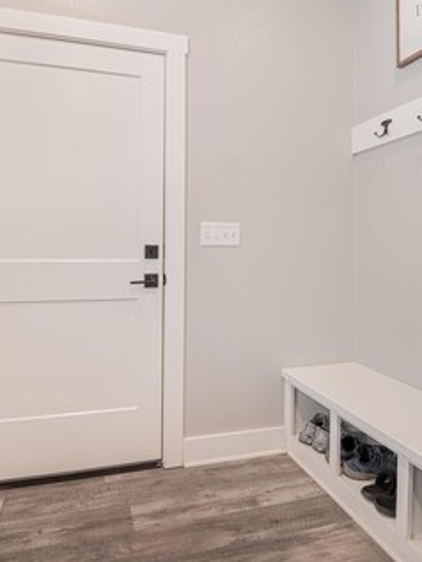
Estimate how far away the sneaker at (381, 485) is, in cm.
165.9
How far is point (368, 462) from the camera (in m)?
1.808
